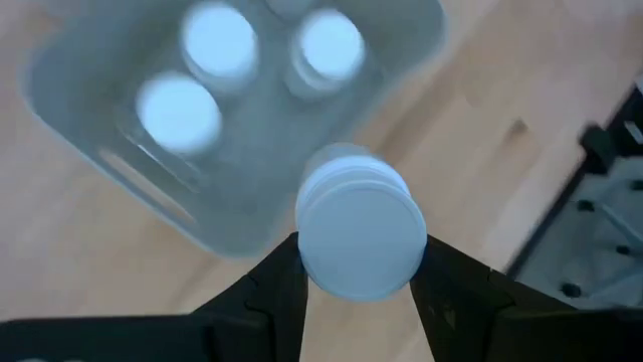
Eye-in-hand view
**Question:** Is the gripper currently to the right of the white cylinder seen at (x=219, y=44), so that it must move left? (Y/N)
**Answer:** Y

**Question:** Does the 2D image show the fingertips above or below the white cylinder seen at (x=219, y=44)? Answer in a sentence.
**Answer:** The fingertips appear below the white cylinder seen at (x=219, y=44) in the 2D image.

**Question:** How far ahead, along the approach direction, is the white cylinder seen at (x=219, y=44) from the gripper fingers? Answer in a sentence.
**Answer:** Along the gripper's pointing direction, the white cylinder seen at (x=219, y=44) lies ahead of the fingertips by 3.4 inches.

